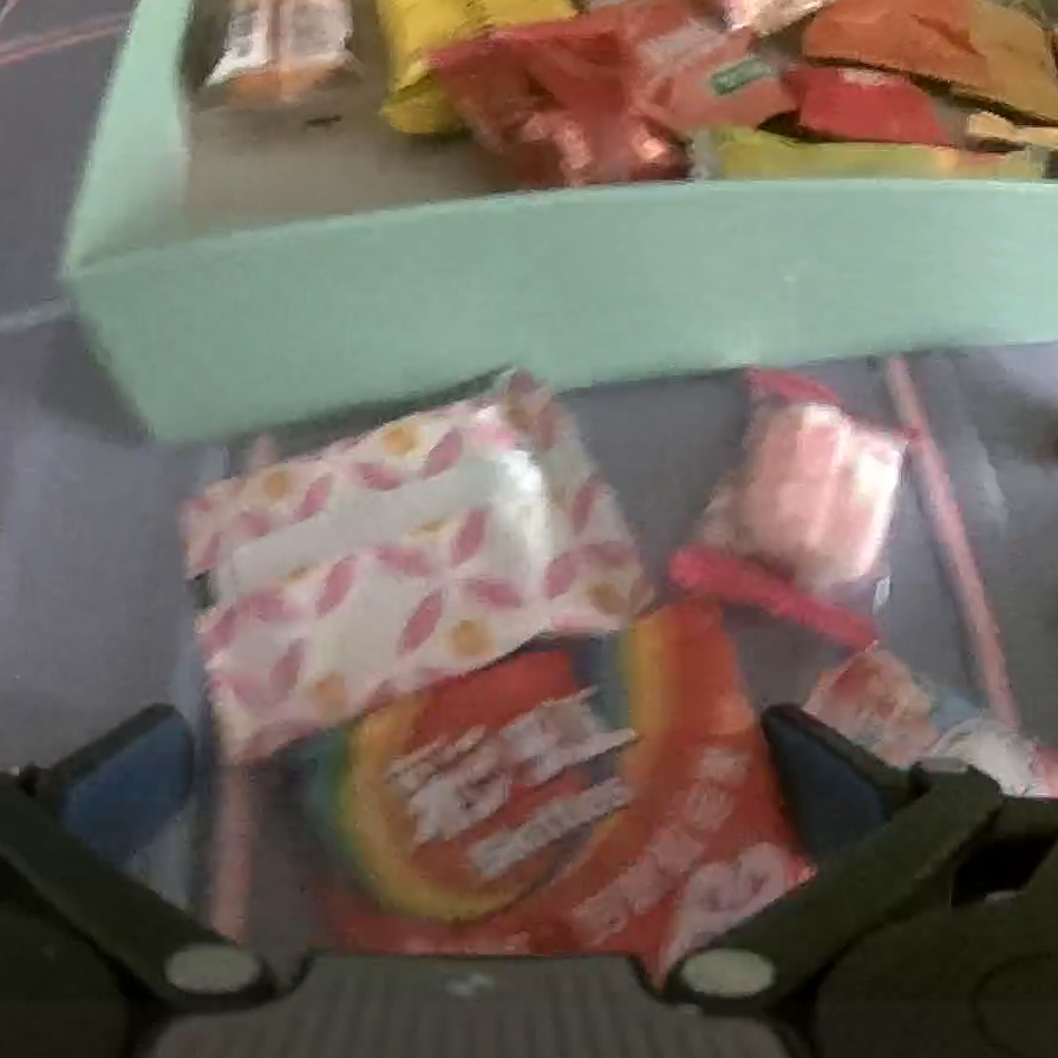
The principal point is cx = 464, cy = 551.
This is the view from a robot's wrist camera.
how far is the pink-patterned packet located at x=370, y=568 from the camera along each axis (x forward, y right, z down)? give three numbers in metres.

(0.164, -0.018, 0.013)

